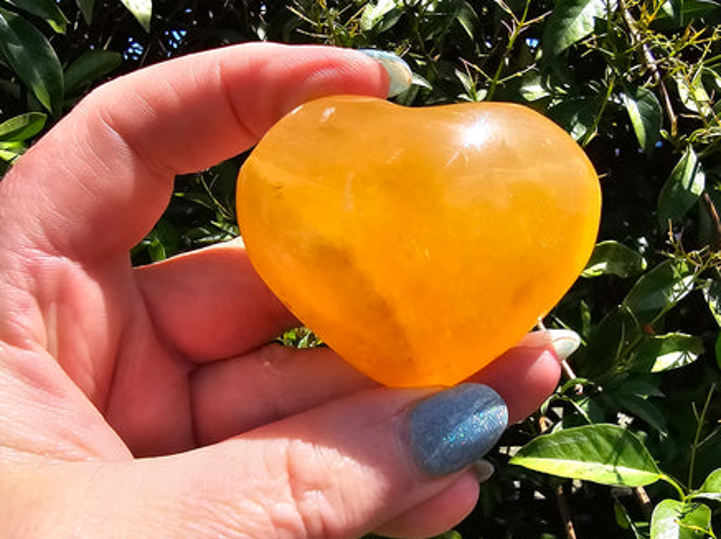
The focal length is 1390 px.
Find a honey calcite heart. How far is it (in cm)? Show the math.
Location: (418, 229)
Opposite edges: (240, 223), (593, 236)
Span in the image = √((593 − 240)² + (236 − 223)²) = 353 px
Real span ≈ 5.9 cm
Depth = focal length × real span / span in the image = 1390 × 5.9 / 353 = 23.2 cm
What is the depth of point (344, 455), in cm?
22.7
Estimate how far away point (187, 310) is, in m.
0.285
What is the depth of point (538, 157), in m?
0.232
